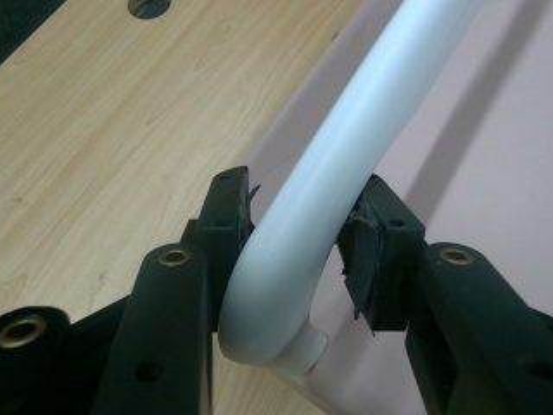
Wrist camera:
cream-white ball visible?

no

